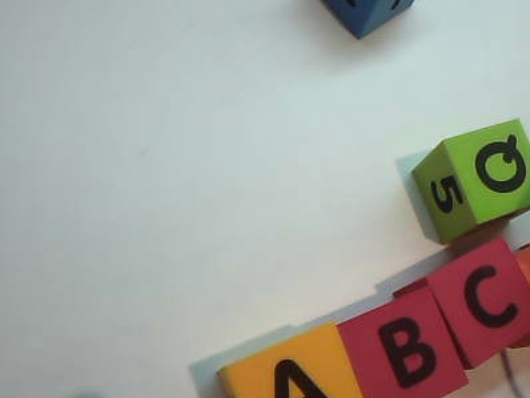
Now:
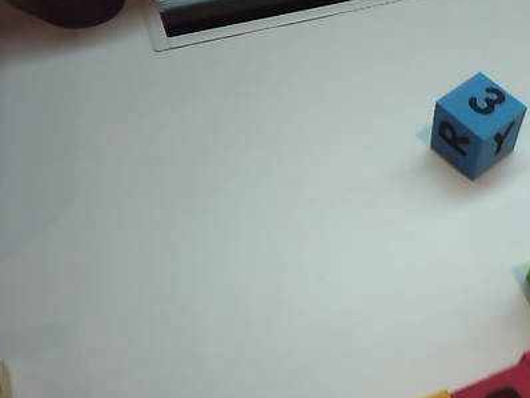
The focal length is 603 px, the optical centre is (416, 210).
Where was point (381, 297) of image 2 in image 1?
[241, 187]
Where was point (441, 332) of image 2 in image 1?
[317, 233]
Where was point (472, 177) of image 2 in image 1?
[358, 35]
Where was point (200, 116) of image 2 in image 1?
out of view
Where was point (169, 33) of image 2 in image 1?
out of view
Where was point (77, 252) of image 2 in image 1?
out of view
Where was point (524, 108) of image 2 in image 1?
out of view
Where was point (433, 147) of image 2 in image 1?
out of view
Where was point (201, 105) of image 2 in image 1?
out of view
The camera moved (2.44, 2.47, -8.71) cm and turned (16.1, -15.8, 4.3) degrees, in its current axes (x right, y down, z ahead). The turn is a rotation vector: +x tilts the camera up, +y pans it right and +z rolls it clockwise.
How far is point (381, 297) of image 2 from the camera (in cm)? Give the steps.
Match in image 1: (241, 187)
Lens distortion: small
With the camera's turn undone = (241, 187) rotated by (-16.1, 15.8, -4.3) degrees = (415, 365)
Shift in y = 365 - 297 = 68 px
Pixels from centre = 365 - 210 = 155 px
Depth = (focal length * move down - pixels from centre * move ahead) / shift = (603 * 2.47 - 155 * (-8.71)) / 68 = (1489.41 - (-1350.05)) / 68 = 2839.46 / 68 = 41.8 cm
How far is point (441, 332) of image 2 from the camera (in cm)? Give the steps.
Match in image 1: (317, 233)
Lens distortion: small
With the camera's turn undone = (317, 233) rotated by (-16.1, 15.8, -4.3) degrees = (493, 411)
Shift in y = 411 - 332 = 79 px
Pixels from centre = 411 - 210 = 201 px
Depth = (focal length * move down - pixels from centre * move ahead) / shift = (603 * 2.47 - 201 * (-8.71)) / 79 = (1489.41 - (-1750.71)) / 79 = 3240.12 / 79 = 41.0 cm
